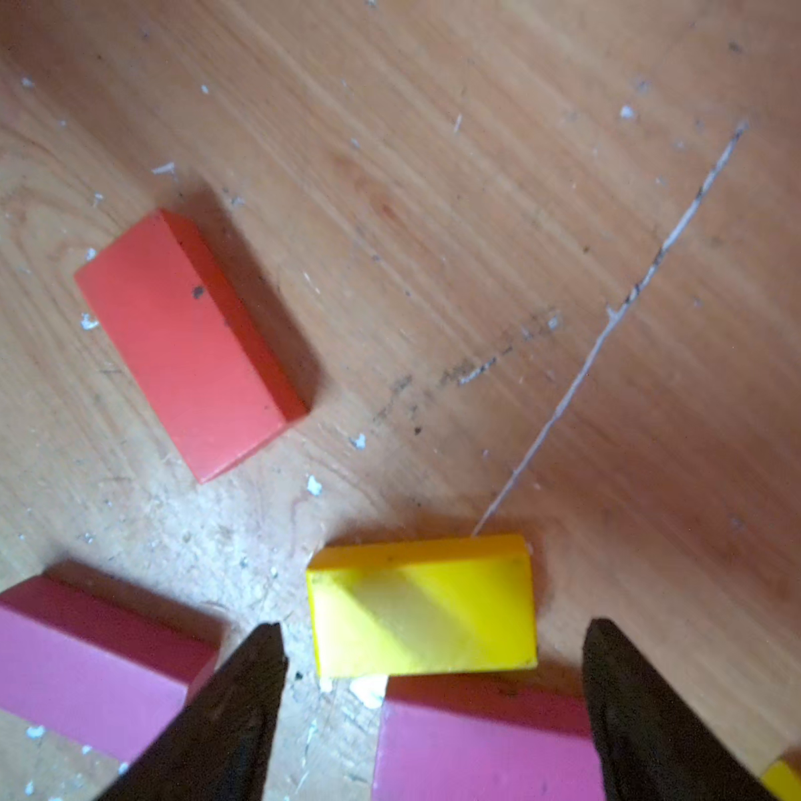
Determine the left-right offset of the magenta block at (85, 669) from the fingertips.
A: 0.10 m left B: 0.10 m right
A
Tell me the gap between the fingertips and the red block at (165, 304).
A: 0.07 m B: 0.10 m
B
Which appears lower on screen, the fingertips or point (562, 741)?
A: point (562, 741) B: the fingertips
A
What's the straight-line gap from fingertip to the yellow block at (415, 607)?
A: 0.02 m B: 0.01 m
A
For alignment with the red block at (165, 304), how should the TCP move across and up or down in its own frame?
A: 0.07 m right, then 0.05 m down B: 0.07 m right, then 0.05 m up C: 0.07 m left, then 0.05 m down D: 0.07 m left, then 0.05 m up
D
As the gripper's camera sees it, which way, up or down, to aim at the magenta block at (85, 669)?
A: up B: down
B
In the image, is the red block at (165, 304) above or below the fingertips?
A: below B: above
B
